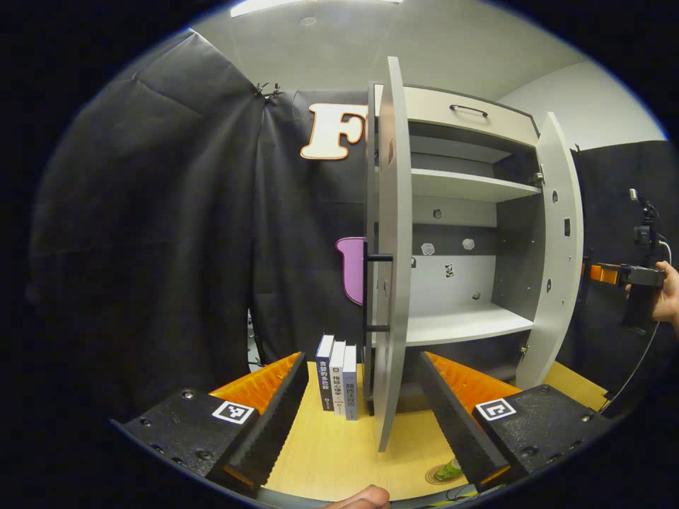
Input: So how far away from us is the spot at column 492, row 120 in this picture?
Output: That's 40.7 centimeters.
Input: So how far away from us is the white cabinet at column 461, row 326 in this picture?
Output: That's 53.5 centimeters.
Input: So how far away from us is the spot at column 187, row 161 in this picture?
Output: That's 45.0 centimeters.
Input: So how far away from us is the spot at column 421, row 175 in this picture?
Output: That's 48.1 centimeters.
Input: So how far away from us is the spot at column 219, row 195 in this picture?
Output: That's 59.0 centimeters.
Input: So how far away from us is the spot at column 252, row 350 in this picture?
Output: That's 77.5 centimeters.
